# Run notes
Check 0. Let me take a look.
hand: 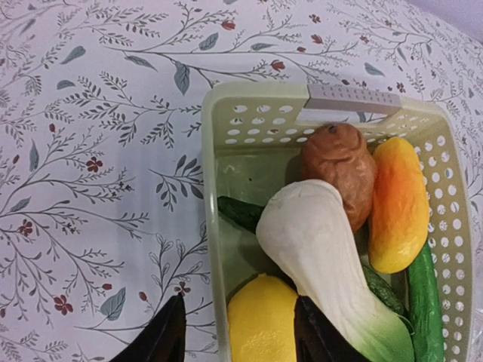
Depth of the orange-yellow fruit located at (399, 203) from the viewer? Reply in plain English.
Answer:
Roughly 0.171 metres.
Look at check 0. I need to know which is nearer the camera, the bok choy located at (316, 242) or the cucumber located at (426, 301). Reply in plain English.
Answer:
The bok choy.
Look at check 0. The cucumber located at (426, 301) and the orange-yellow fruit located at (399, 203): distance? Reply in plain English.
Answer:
That's roughly 0.099 metres.
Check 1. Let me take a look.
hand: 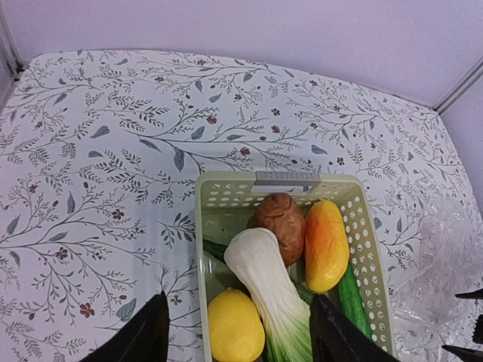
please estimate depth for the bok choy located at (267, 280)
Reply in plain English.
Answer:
0.228 metres or so.
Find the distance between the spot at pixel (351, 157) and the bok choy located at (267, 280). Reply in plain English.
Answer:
Around 0.301 metres, point to point.
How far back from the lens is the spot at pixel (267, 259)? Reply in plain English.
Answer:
Estimated at 0.231 metres.
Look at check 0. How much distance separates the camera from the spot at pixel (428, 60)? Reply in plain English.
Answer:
Close to 0.307 metres.
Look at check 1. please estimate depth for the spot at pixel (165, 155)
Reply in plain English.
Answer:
Looks like 0.350 metres.
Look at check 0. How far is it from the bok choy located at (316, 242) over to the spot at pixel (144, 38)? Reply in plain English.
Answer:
Looks like 0.253 metres.
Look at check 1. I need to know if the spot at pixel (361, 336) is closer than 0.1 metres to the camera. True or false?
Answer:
true
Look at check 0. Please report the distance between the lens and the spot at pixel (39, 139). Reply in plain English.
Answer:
Roughly 0.192 metres.
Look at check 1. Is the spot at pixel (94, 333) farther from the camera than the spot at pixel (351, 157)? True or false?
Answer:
false
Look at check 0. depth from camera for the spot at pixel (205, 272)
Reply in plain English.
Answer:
0.193 metres.
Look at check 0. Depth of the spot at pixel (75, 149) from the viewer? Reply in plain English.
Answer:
It's roughly 0.197 metres from the lens.
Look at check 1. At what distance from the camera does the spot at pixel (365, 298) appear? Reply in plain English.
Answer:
It's about 0.270 metres away.
